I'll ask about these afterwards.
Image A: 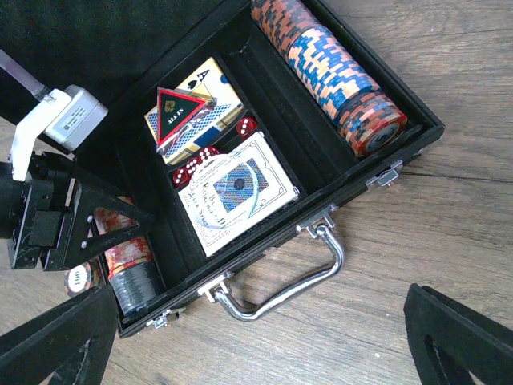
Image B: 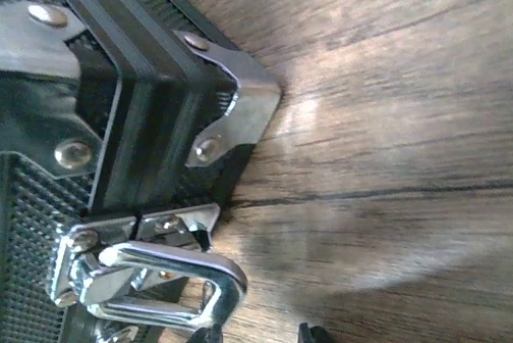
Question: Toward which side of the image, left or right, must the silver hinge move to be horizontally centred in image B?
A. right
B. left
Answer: A

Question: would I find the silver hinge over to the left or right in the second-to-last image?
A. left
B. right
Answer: B

